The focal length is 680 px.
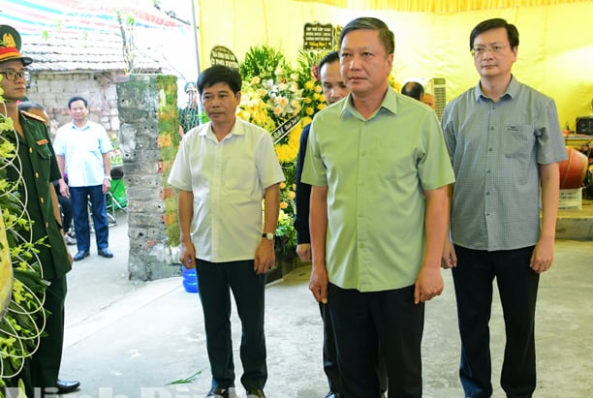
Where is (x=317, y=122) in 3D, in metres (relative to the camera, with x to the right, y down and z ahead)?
(0.08, -0.28, 2.47)

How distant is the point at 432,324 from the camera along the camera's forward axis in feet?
14.0

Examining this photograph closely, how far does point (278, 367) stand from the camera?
3695mm

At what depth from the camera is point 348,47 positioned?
7.44 feet

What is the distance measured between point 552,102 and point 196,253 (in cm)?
171

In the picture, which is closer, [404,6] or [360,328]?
[360,328]

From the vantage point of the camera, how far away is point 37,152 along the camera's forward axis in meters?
3.05

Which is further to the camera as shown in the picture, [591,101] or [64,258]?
[591,101]

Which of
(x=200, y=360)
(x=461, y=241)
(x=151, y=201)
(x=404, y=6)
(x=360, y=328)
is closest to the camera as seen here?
(x=360, y=328)

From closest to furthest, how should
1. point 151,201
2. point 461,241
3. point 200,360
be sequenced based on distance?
point 461,241, point 200,360, point 151,201

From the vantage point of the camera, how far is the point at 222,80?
2987 mm

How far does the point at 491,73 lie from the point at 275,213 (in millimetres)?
1114

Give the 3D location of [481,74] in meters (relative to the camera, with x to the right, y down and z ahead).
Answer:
(0.76, -0.51, 2.77)

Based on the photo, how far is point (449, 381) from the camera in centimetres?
343

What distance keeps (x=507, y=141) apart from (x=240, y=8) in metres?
4.62

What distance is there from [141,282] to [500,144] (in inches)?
152

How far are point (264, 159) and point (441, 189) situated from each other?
1.03m

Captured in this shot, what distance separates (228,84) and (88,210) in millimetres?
4749

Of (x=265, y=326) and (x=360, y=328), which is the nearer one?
(x=360, y=328)

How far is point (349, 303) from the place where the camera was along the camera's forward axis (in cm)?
243

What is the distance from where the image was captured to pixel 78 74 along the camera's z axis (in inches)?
398

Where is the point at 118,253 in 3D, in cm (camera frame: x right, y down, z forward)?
(-192, 59, 736)

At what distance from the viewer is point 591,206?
7481 millimetres
